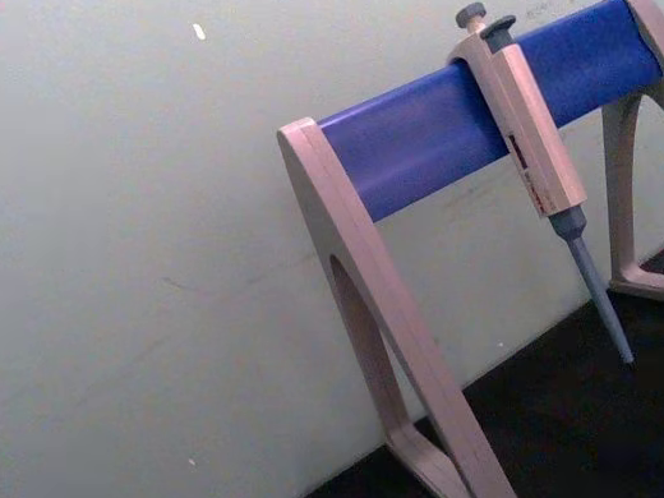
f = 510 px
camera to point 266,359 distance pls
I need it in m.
Its depth is about 0.386 m.
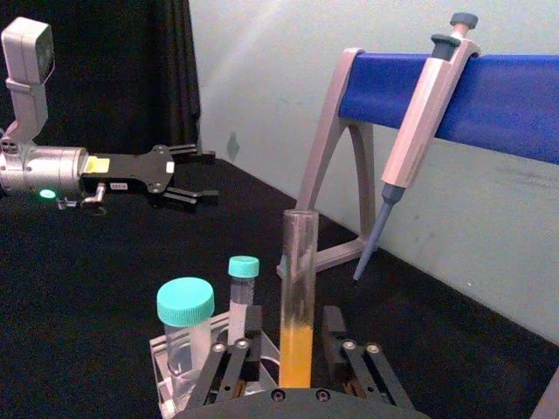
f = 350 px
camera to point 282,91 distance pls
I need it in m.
Its depth is about 0.662 m.
